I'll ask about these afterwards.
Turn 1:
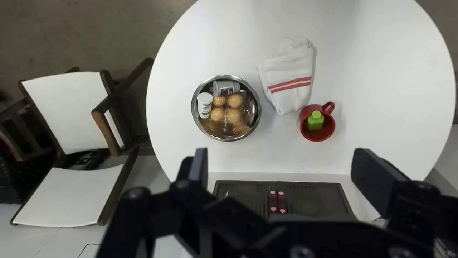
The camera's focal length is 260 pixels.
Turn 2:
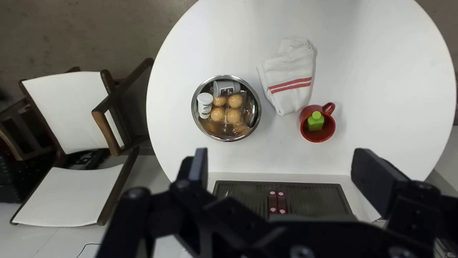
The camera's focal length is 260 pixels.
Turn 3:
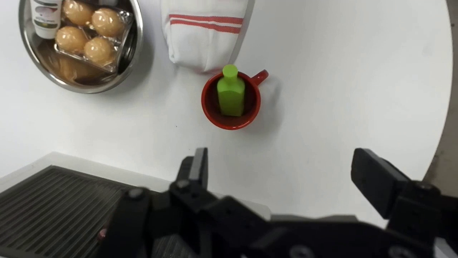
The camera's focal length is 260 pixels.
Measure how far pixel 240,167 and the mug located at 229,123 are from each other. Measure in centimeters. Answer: They're about 12.4 cm apart.
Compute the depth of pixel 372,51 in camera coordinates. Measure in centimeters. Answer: I'd estimate 43.9 cm.
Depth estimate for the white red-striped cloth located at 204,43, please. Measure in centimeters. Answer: Somewhere near 41.8 cm.
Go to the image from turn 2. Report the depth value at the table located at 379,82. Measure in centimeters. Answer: About 72.2 cm.
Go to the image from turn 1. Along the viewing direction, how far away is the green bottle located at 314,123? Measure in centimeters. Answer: About 72.6 cm.
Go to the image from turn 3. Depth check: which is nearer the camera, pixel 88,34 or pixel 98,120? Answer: Going with pixel 88,34.
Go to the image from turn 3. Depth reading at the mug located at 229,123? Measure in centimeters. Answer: Maybe 42.7 cm.
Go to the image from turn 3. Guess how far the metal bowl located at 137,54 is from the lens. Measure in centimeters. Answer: I'd estimate 41.4 cm.
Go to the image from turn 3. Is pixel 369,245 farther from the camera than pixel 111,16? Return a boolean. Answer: False
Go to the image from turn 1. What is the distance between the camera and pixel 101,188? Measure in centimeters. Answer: Its depth is about 135.0 cm.
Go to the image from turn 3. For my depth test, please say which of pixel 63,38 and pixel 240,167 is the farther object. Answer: Pixel 240,167 is farther.
